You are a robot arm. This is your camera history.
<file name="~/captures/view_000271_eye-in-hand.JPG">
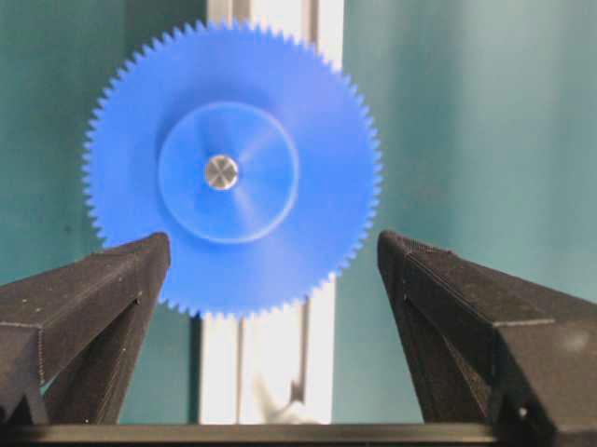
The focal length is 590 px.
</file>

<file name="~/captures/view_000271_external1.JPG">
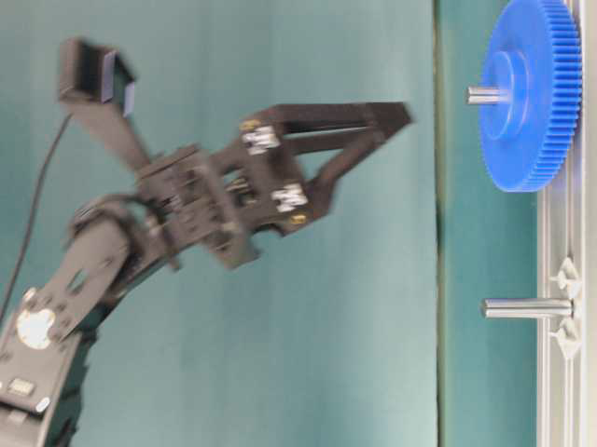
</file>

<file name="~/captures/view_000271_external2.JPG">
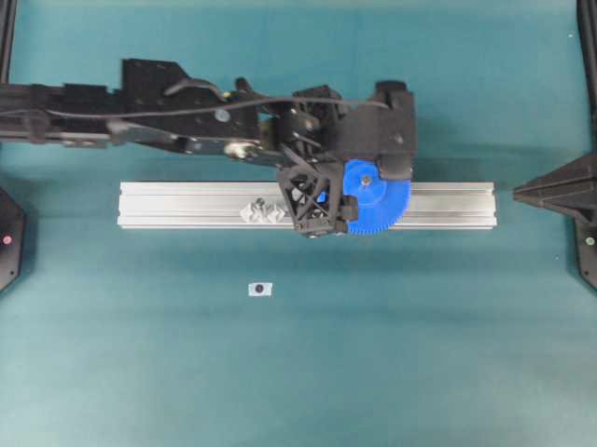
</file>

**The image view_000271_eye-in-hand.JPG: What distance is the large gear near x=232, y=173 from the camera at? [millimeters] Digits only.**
211

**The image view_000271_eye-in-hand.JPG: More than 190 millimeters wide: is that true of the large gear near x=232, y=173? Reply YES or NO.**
NO.

